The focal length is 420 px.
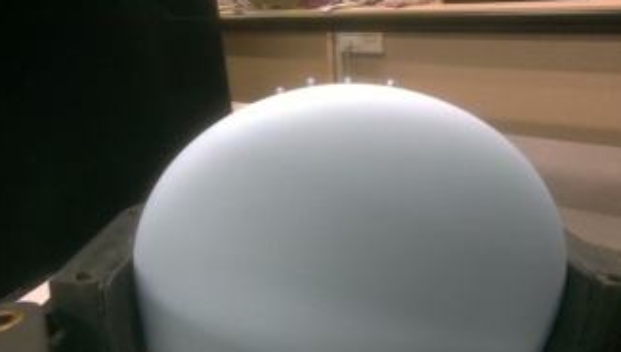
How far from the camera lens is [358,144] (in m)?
0.068

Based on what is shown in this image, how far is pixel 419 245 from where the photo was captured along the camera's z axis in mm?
66

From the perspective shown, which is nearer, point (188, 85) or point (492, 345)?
point (492, 345)

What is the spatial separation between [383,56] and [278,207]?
1.703m

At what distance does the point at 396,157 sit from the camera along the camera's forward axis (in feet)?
0.221

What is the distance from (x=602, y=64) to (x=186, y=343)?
63.63 inches

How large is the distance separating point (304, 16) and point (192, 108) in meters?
0.531

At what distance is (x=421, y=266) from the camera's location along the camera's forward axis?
0.066 meters

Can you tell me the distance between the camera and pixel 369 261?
6.5 cm

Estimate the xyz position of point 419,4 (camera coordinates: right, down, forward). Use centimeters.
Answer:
(37.5, -59.1, 148.1)

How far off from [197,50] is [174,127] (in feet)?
0.972

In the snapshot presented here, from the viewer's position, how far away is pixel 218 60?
4.530 feet

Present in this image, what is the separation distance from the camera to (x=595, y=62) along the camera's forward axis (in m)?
1.351

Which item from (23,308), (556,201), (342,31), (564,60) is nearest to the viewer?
(23,308)

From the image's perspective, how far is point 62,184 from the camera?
122.0 cm

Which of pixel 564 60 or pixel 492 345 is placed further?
pixel 564 60

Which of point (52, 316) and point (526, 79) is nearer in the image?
point (52, 316)

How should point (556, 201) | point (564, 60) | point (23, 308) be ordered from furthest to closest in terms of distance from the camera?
point (556, 201) > point (564, 60) > point (23, 308)

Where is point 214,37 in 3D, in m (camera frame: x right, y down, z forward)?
(-0.308, -0.445, 1.339)

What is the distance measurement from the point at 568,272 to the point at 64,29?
4.590 feet

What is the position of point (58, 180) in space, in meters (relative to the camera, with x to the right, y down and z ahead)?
(-0.759, 0.014, 1.206)

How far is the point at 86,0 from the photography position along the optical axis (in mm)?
1201

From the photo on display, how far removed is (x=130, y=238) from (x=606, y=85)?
1635 millimetres
